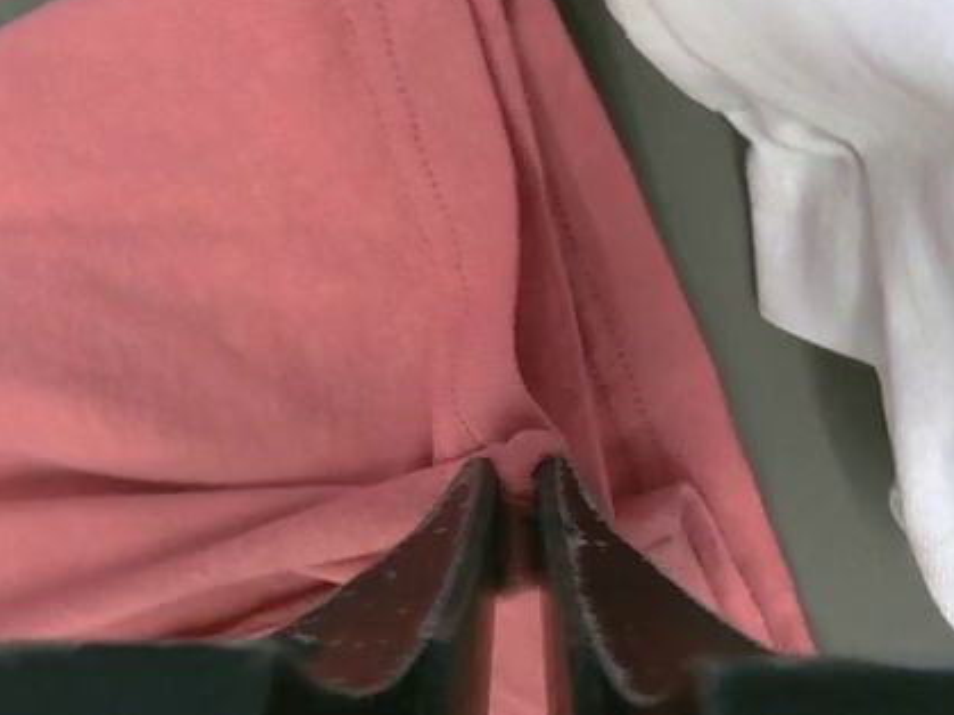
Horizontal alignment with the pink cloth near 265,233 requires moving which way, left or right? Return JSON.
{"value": "left"}
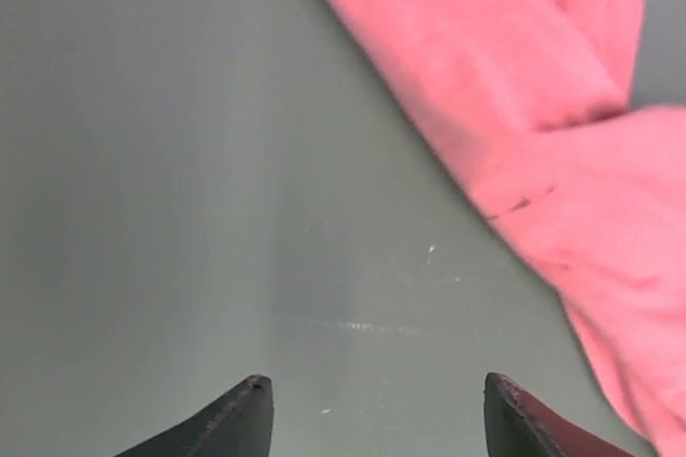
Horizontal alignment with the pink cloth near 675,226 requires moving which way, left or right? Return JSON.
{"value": "right"}
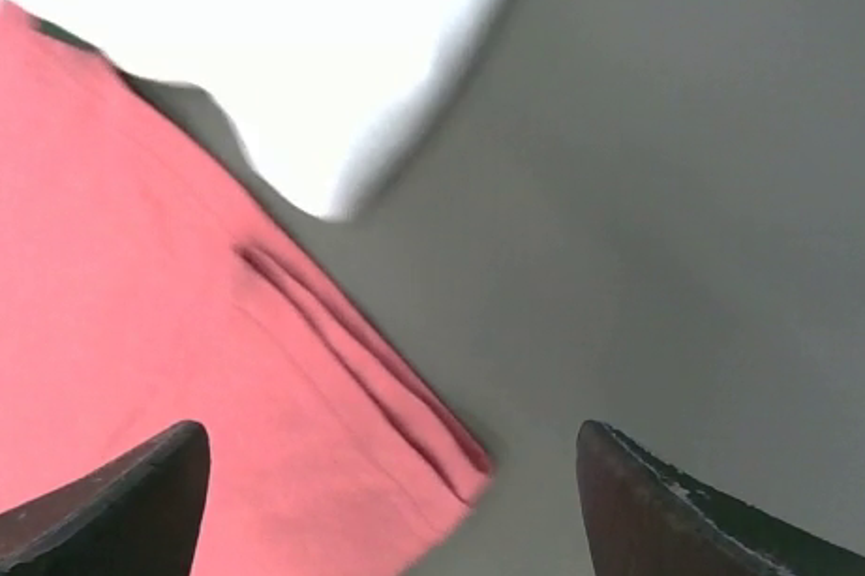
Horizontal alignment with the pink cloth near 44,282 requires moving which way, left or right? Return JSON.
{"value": "left"}
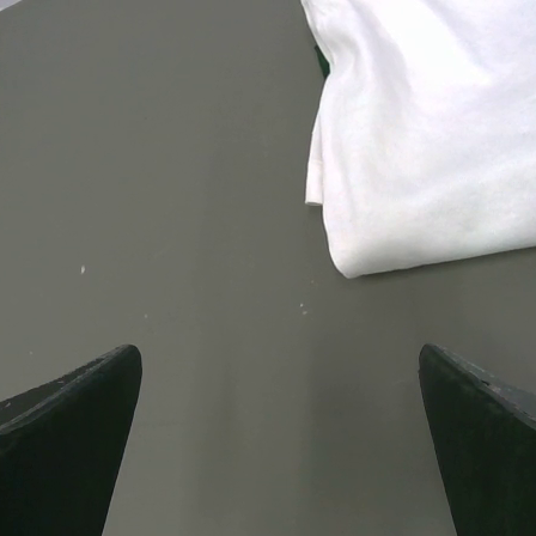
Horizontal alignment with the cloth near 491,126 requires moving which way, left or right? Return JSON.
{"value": "right"}
